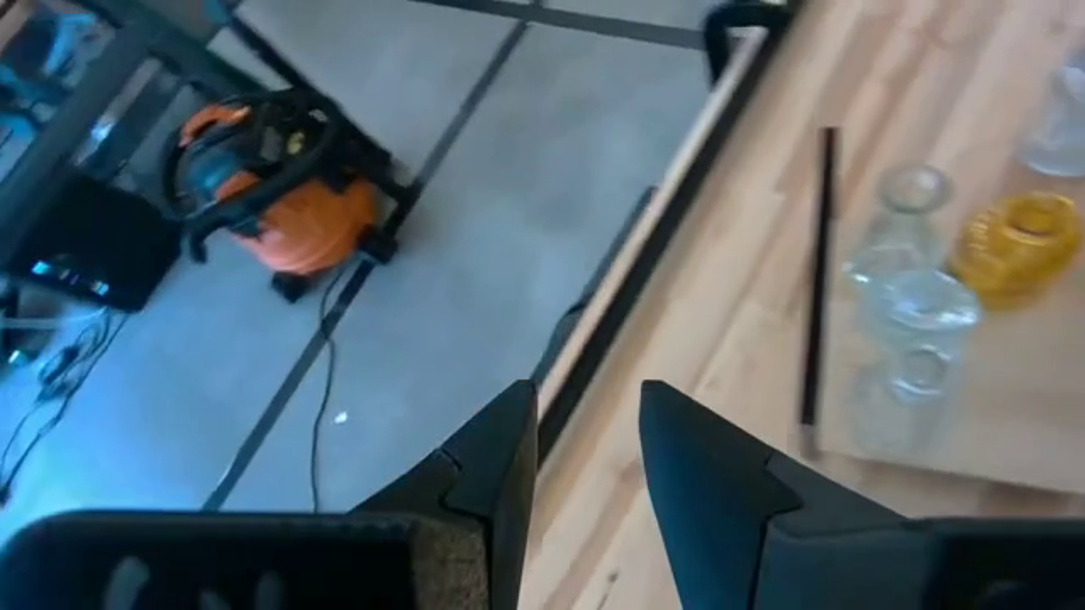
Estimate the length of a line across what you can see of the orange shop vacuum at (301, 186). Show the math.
True span ~ 60.4 cm
Edge pixels: (183, 226), (370, 164)
Span in the image = sqrt((370 - 183)**2 + (226 - 164)**2) = 197 px
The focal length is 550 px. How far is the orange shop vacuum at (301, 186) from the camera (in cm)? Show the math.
Distance from the camera = focal length * true span / span in the image = 550 * 60.4 / 197 = 168.6 cm
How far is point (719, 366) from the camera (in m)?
0.518
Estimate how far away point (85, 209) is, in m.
2.211
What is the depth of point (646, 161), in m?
1.661
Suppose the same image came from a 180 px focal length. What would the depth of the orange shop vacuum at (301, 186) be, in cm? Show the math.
Distance from the camera = focal length * true span / span in the image = 180 * 60.4 / 197 = 55.2 cm
